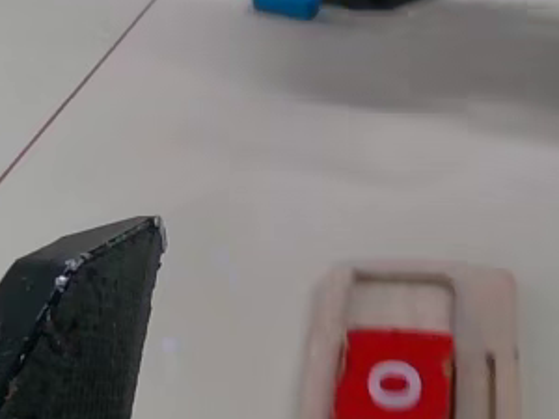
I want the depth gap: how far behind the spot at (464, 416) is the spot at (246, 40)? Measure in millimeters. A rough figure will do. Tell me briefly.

Roughly 130 mm farther from the camera.

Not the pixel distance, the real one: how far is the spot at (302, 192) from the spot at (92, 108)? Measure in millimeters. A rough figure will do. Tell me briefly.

Straight line: 101 mm.

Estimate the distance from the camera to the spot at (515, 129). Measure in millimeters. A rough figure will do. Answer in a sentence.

I'd say 270 mm.

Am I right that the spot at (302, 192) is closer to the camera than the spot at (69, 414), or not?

No

